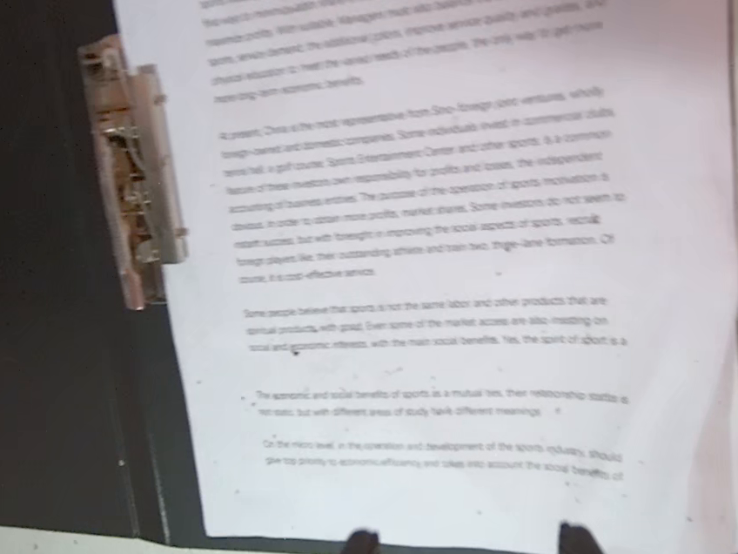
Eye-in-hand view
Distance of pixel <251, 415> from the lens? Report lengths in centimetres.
Approx. 25.8 centimetres
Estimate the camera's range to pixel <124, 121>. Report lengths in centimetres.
Approx. 24.9 centimetres
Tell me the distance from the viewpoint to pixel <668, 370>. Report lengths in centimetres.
Approx. 18.6 centimetres
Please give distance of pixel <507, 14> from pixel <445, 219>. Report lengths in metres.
Approx. 0.069 metres
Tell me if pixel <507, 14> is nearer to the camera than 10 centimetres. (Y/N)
N
